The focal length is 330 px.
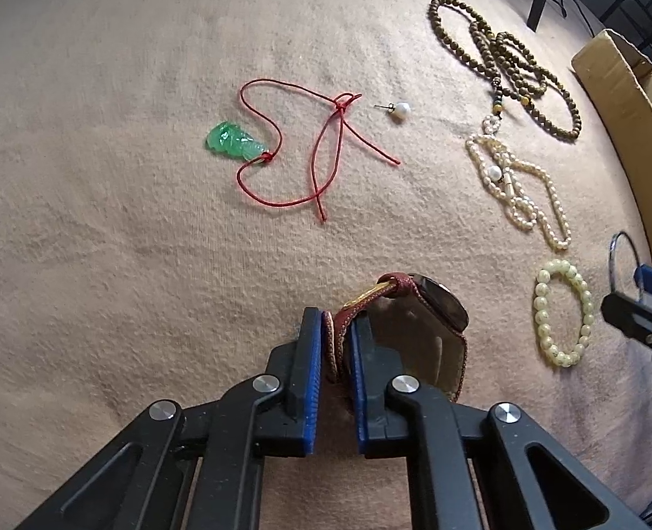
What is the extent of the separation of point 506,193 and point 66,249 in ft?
0.742

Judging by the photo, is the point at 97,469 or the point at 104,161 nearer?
the point at 97,469

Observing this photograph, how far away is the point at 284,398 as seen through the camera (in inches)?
3.13

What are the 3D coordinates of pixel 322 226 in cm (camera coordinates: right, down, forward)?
(-0.1, -1.6, 14.2)

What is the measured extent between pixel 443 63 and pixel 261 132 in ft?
0.449

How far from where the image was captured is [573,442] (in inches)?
5.55

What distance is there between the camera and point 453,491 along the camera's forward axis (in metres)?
0.047

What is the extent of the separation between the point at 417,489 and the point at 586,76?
0.365 metres

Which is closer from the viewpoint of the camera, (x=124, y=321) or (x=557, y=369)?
(x=124, y=321)

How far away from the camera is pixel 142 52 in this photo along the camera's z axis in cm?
14.4

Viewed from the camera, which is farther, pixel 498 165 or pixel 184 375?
pixel 498 165

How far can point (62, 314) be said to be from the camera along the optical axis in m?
0.111

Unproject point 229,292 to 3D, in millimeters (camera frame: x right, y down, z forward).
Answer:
(-38, 11, 129)

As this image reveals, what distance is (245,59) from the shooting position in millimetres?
155

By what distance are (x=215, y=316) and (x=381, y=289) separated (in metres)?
0.065

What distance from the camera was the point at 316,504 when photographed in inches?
4.56

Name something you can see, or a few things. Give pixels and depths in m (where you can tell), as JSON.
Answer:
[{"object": "pearl earring", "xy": [402, 111], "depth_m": 0.160}, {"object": "watch", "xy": [440, 310]}]

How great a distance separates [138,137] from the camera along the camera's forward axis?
13.4 centimetres
